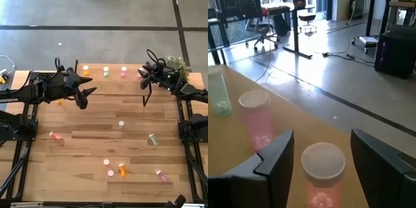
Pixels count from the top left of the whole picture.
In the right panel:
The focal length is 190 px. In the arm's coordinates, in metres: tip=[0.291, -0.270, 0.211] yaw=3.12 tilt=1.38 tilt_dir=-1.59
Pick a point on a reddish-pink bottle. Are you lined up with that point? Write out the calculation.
Reddish-pink bottle: pixel (322, 173)
Going straight down, the gripper lands at: (325, 149)
Error right in the picture ≈ -0.004 m
Error up in the picture ≈ -0.017 m
Picture right, in the arm's axes = (cos(yaw), sin(yaw)) = (cos(3.12), sin(3.12)) = (-1.000, 0.022)
Picture up, in the arm's axes = (-sin(yaw), cos(yaw)) = (-0.022, -1.000)
Move = error right × picture right + error up × picture up = -0.004 × (-1.000, 0.022) + (-0.017) × (-0.022, -1.000) = (0.004, 0.017) m
Target = tip + move = (0.291, -0.270) + (0.004, 0.017) = (0.295, -0.253) m
Distance to move = √(0.004² + 0.017²) = 0.017 m
Lined up (within 0.02 m)? 0.017 < 0.02, so yes
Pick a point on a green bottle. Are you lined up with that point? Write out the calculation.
Green bottle: pixel (216, 89)
Going straight down, the gripper lands at: (325, 149)
Error right in the picture ≈ -0.123 m
Error up in the picture ≈ 0.119 m
Picture right, in the arm's axes = (cos(yaw), sin(yaw)) = (cos(3.12), sin(3.12)) = (-1.000, 0.022)
Picture up, in the arm's axes = (-sin(yaw), cos(yaw)) = (-0.022, -1.000)
Move = error right × picture right + error up × picture up = -0.123 × (-1.000, 0.022) + 0.119 × (-0.022, -1.000) = (0.120, -0.122) m
Target = tip + move = (0.291, -0.270) + (0.120, -0.122) = (0.411, -0.392) m
Distance to move = √(0.120² + (-0.122)²) = 0.171 m
Lined up (within 0.02 m)? 0.171 ≥ 0.02, so no
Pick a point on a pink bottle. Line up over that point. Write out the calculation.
Pink bottle: pixel (256, 118)
Going straight down, the gripper lands at: (325, 149)
Error right in the picture ≈ -0.056 m
Error up in the picture ≈ 0.051 m
Picture right, in the arm's axes = (cos(yaw), sin(yaw)) = (cos(3.12), sin(3.12)) = (-1.000, 0.022)
Picture up, in the arm's axes = (-sin(yaw), cos(yaw)) = (-0.022, -1.000)
Move = error right × picture right + error up × picture up = -0.056 × (-1.000, 0.022) + 0.051 × (-0.022, -1.000) = (0.055, -0.052) m
Target = tip + move = (0.291, -0.270) + (0.055, -0.052) = (0.346, -0.322) m
Distance to move = √(0.055² + (-0.052)²) = 0.076 m
Lined up before moving (within 0.02 m)? 0.076 ≥ 0.02, so no
